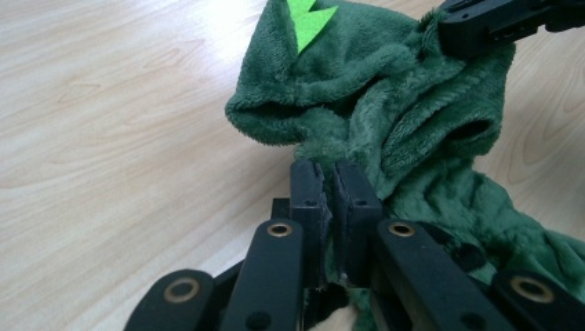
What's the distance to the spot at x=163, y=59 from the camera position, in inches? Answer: 10.4 inches
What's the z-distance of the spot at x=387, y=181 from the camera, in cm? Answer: 16.2 centimeters
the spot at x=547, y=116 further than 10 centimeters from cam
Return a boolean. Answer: True
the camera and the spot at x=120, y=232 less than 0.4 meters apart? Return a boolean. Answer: True
